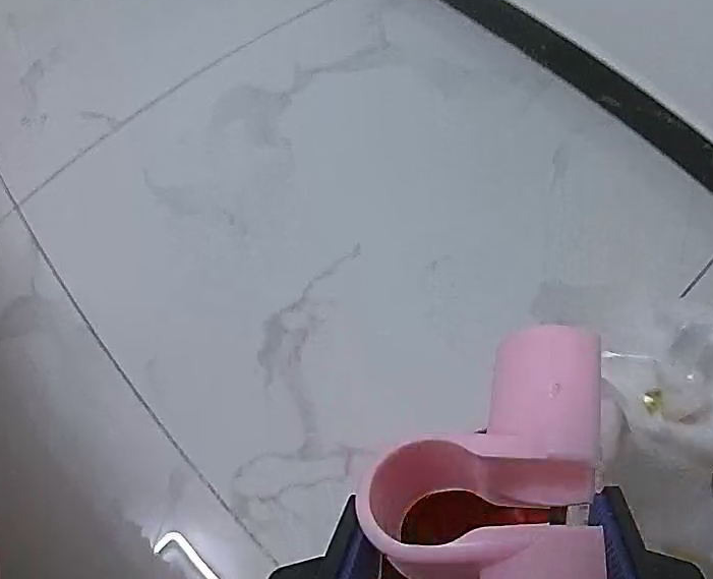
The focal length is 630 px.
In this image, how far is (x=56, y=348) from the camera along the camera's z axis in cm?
75.0

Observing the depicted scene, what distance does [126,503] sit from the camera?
654mm

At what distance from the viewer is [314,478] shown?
26.03 inches

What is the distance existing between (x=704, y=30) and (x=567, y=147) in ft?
0.890

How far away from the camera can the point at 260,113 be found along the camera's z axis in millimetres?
922

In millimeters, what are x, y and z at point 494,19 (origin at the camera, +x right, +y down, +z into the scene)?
(216, -467, 984)

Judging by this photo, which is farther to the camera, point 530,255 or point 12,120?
point 12,120

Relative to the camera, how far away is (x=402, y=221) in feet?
2.671

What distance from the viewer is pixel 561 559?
89 millimetres

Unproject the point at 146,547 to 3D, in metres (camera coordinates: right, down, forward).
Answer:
(-0.245, 0.275, 0.629)

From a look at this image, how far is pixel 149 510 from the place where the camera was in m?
0.649

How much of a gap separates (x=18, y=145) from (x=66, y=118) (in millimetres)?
94

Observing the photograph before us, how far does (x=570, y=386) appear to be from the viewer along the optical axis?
110 millimetres

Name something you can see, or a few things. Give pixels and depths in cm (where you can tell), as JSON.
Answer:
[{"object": "black baseboard", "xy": [585, 55], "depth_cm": 87.9}, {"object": "bag", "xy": [697, 442]}]

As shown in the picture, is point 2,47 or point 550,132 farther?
point 2,47

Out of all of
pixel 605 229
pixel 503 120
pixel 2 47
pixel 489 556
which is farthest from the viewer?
pixel 2 47

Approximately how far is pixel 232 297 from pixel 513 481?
691 millimetres

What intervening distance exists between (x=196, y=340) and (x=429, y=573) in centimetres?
68.2
